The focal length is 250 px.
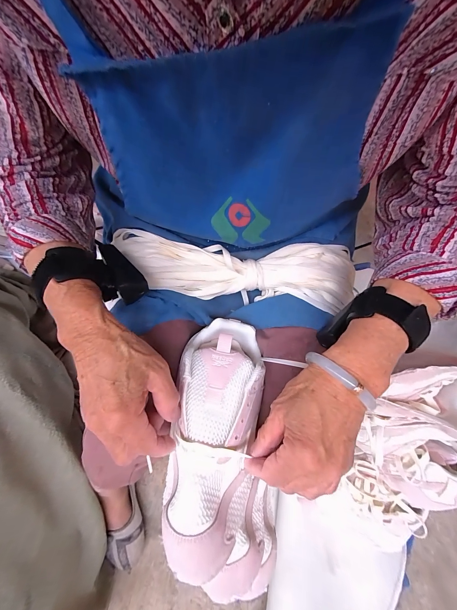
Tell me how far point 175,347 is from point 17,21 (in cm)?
27.4

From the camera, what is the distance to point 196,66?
0.156 m

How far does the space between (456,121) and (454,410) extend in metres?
0.316

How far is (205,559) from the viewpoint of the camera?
7.59 inches

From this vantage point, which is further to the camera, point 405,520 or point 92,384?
point 405,520

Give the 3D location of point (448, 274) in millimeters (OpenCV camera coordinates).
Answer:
(180, -25, 206)

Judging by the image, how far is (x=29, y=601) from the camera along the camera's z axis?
0.372 metres

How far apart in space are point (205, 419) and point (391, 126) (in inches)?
11.44

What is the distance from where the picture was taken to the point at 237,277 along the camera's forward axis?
327mm

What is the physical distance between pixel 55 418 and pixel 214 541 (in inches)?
13.45

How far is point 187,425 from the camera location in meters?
0.240

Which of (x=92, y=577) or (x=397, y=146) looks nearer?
(x=397, y=146)

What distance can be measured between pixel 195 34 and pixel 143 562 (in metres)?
0.840

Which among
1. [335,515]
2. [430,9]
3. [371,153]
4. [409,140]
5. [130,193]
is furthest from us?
[335,515]

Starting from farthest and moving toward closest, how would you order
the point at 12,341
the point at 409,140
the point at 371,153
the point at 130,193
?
the point at 12,341 > the point at 130,193 > the point at 371,153 > the point at 409,140

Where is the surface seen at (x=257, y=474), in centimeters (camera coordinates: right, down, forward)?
(2.4, 14.1, 20.9)

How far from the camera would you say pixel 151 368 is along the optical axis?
8.48 inches

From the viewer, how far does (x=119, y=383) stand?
0.657 ft

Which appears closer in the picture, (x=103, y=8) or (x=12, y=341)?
(x=103, y=8)

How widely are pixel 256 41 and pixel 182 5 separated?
4.5 cm

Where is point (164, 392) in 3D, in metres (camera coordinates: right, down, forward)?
(-0.057, 0.077, 0.224)

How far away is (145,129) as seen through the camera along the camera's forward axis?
7.81 inches

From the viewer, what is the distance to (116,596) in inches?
21.01
